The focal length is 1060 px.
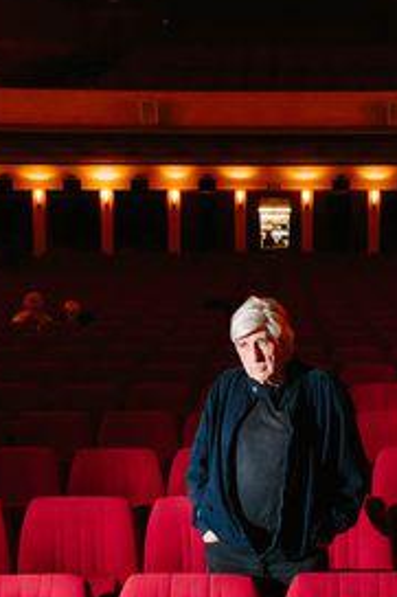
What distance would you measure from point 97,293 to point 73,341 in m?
5.11

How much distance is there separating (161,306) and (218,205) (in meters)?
9.22

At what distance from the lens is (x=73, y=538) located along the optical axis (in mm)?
4377

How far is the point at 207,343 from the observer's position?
10.0 m

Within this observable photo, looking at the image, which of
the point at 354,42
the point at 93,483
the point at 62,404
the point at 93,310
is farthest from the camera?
the point at 354,42

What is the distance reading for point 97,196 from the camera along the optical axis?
2230 cm

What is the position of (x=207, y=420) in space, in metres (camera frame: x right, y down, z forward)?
(0.03, 0.39, 3.39)

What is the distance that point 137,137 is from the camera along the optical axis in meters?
21.1

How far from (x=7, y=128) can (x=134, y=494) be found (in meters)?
15.9

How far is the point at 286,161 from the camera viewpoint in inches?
835

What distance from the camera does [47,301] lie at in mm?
14697

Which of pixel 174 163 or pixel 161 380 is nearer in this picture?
pixel 161 380

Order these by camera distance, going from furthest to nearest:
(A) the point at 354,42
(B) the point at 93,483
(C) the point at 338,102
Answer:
(A) the point at 354,42, (C) the point at 338,102, (B) the point at 93,483

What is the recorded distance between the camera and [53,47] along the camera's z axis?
22515 mm

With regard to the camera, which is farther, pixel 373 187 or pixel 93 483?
pixel 373 187

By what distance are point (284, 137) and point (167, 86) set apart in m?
2.44

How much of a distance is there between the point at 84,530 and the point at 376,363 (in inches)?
191

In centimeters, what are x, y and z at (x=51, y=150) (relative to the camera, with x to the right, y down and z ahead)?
(-287, -288, 2136)

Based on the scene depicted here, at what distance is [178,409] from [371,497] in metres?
2.21

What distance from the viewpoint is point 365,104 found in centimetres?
2032

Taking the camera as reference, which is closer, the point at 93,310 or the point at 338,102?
the point at 93,310

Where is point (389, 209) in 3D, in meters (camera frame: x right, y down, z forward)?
(3.96, -1.84, 22.03)

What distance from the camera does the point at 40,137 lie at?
2114 centimetres
